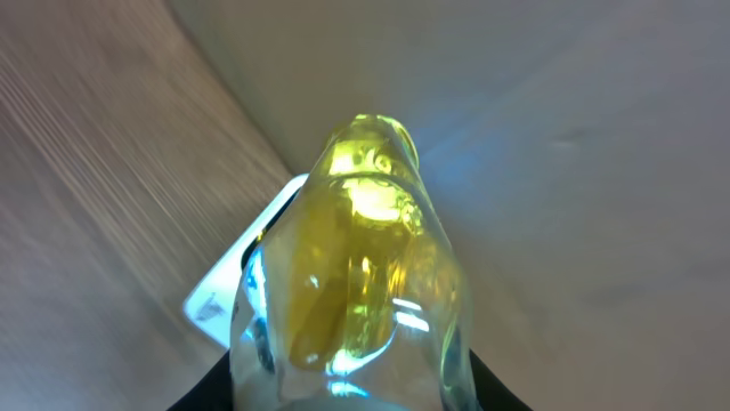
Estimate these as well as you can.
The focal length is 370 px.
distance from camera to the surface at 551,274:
248 mm.
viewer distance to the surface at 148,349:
245 mm.
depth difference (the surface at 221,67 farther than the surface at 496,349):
54 mm.
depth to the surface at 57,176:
259 mm.
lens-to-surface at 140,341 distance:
244 mm.
